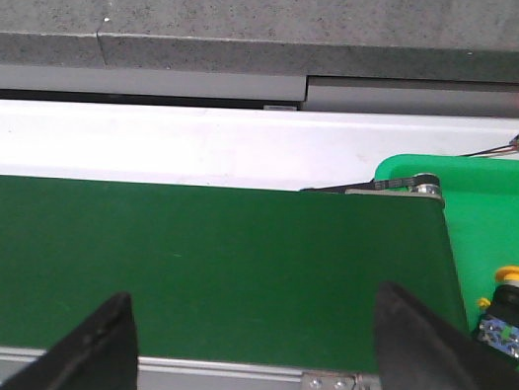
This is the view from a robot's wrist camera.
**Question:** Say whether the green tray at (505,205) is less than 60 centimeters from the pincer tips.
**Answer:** Yes.

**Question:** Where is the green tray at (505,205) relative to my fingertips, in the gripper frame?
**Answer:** 24.6 centimeters right / 10.7 centimeters down / 33.6 centimeters forward.

